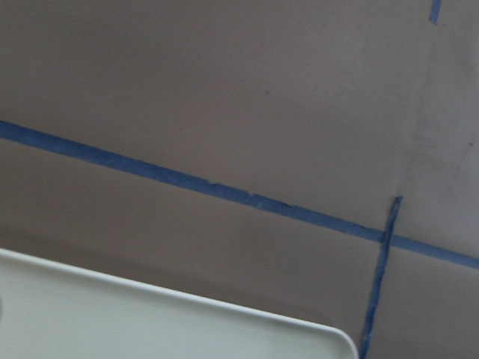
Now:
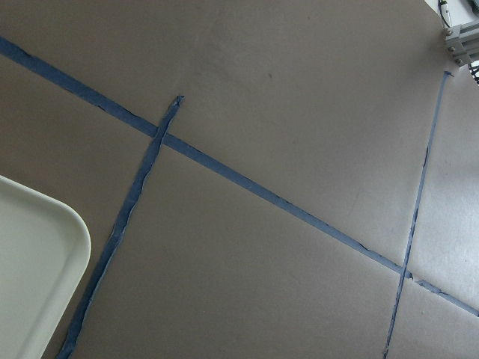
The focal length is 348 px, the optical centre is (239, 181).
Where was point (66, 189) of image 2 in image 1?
[327, 309]
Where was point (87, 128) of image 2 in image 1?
[334, 251]
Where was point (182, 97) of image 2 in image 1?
[401, 198]
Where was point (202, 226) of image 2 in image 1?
[430, 313]
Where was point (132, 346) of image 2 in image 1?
out of view
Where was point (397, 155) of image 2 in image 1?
out of view
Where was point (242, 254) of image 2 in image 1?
[466, 330]
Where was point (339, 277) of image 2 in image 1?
out of view
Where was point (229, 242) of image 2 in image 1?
[454, 321]
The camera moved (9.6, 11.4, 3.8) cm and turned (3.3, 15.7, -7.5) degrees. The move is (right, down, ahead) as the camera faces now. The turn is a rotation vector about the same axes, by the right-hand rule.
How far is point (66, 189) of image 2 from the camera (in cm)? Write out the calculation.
Same point in image 1: (327, 309)
Lens distortion: small
With the camera's turn undone = (327, 309) rotated by (-3.3, -15.7, 7.5) degrees = (212, 333)
Disparity in x = 212 - 66 = 146 px
Pixels from centre = 212 - 239 = -27 px
Depth = (focal length × move right - pixels from centre × move ahead) / disparity = (348 × 9.6 - (-27) × 3.8) / 146 = (3340.8 - (-102.6)) / 146 = 3443.4 / 146 = 23.6 cm
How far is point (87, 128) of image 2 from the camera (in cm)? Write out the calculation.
Same point in image 1: (334, 251)
Lens distortion: small
With the camera's turn undone = (334, 251) rotated by (-3.3, -15.7, 7.5) degrees = (226, 275)
Disparity in y = 275 - 128 = 147 px
Pixels from centre = 275 - 181 = 94 px
Depth = (focal length × move down - pixels from centre × move ahead) / disparity = (348 × 11.4 - 94 × 3.8) / 147 = (3967.2 - 357.2) / 147 = 3610 / 147 = 24.6 cm
